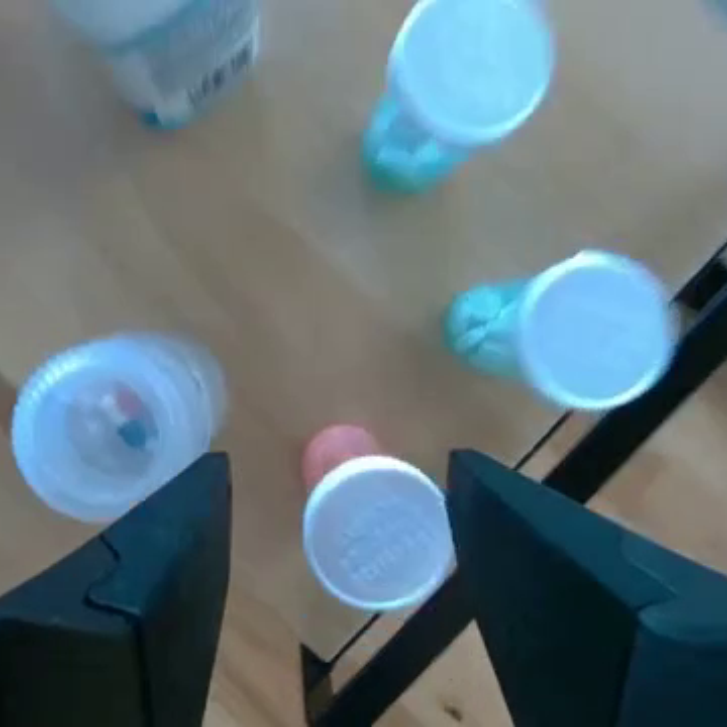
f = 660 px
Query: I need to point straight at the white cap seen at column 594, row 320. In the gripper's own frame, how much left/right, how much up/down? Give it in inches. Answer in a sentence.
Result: To line the gripper up with the white cap seen at column 594, row 320 in its own frame, it should move 1.6 inches to the right and 0.9 inches up.
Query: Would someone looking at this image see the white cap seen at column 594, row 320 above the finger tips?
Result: Yes.
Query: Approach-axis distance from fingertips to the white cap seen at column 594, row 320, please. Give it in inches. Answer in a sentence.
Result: The forward offset of the white cap seen at column 594, row 320 from the gripper's fingertips along the approach axis is 0.4 inches.
